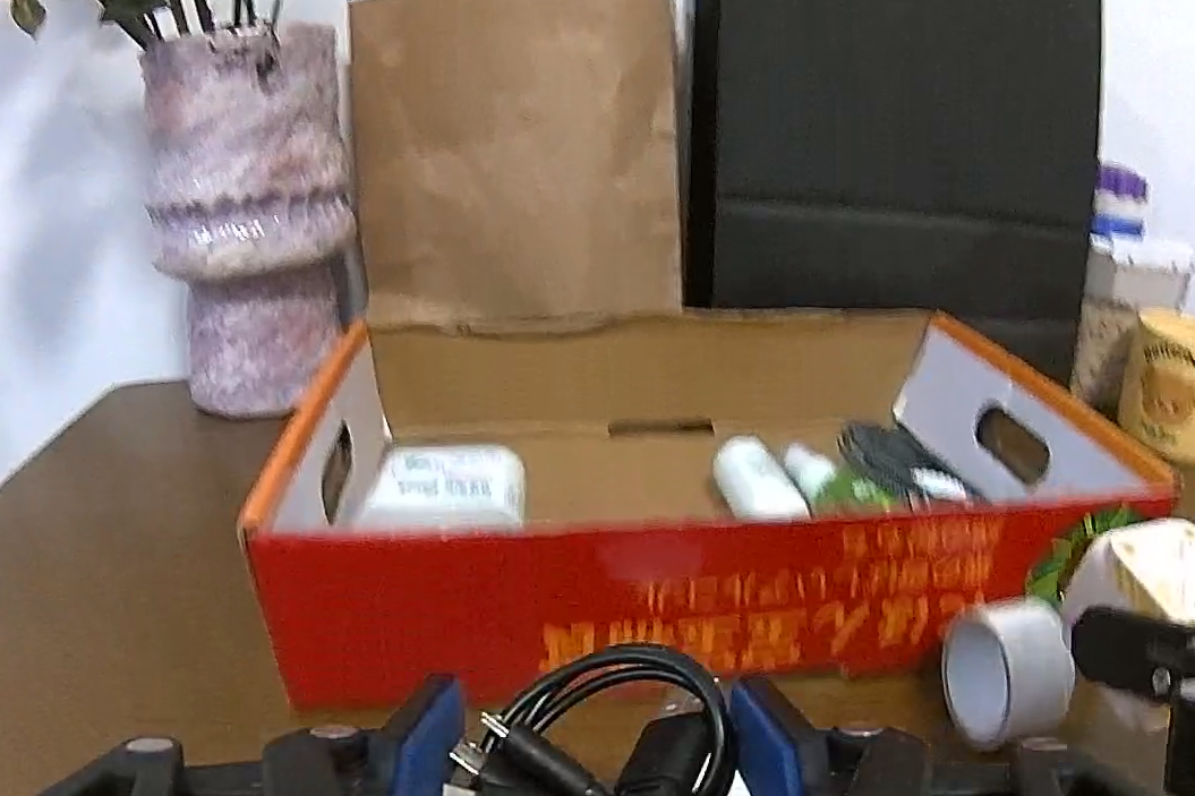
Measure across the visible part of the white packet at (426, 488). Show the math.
Actual span ≈ 6.0 cm
Edges: (371, 489), (524, 487)
Apparent span = √((524 − 371)² + (489 − 487)²) = 153 px
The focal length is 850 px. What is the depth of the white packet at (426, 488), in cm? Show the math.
Distance from the camera = focal length × actual span ÷ apparent span = 850 × 6.0 ÷ 153 = 33.3 cm
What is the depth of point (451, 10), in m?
0.463
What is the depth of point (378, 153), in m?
0.503
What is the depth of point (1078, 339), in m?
0.519
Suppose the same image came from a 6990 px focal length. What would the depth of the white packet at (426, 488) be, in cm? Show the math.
Distance from the camera = focal length × actual span ÷ apparent span = 6990 × 6.0 ÷ 153 = 274.1 cm
